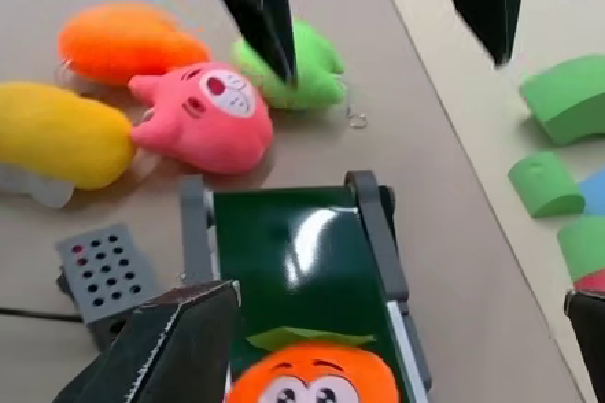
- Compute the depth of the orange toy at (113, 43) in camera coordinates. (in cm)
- 37.9 cm
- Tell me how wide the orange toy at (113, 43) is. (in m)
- 0.086 m
